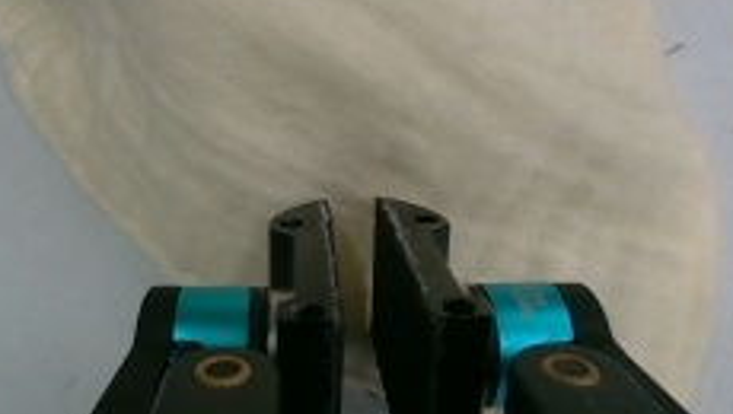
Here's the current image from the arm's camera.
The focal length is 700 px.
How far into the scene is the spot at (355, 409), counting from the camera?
Approx. 3.7 inches
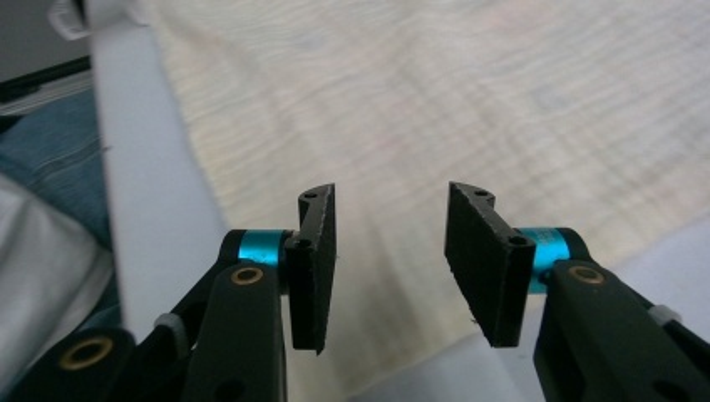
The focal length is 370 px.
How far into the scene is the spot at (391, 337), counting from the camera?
Approx. 4.8 inches
